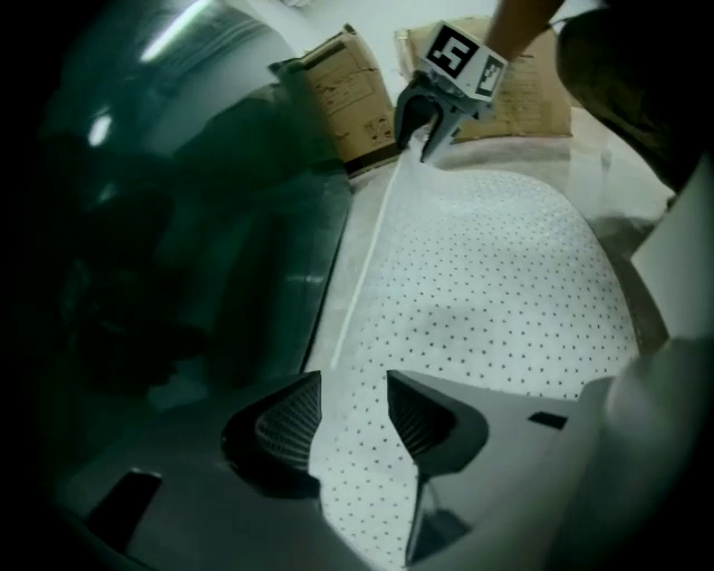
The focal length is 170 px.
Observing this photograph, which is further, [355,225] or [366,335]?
[355,225]

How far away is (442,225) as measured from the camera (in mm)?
281

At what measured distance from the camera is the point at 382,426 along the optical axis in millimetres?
149

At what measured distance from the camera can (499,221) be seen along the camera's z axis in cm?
23.1

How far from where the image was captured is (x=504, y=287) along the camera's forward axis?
0.573 ft

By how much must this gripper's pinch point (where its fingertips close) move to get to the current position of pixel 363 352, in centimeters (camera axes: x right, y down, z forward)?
(-0.1, 3.3, 10.0)

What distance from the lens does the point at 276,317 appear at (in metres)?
0.199

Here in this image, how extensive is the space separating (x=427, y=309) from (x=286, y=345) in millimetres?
193

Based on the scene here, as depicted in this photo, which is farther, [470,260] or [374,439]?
[470,260]

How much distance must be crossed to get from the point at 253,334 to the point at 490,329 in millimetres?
264

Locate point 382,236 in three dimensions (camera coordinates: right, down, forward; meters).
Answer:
(0.050, -0.101, 0.336)

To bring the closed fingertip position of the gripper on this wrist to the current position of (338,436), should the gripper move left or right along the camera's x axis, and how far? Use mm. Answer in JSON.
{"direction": "left", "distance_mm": 30}

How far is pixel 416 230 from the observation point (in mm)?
304

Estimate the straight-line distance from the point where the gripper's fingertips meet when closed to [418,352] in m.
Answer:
0.098

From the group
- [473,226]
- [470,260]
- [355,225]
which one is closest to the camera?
[470,260]

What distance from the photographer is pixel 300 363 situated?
0.760 ft

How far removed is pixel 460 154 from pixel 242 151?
2.083 ft

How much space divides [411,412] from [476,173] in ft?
1.724

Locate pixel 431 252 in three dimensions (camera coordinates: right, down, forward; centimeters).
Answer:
(11.9, -5.5, 25.8)

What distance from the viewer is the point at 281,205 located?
213mm

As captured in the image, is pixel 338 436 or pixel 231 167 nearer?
pixel 231 167

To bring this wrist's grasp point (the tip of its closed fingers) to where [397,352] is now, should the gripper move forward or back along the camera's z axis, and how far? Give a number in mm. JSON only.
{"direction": "forward", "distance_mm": 82}

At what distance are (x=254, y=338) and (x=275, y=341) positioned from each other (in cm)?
3.1

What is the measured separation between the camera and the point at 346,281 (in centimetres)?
30.3

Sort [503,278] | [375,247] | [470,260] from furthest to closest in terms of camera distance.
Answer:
1. [375,247]
2. [470,260]
3. [503,278]

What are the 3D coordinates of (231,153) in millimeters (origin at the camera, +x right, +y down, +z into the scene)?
(-140, -148, 132)

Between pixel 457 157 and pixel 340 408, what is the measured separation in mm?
712
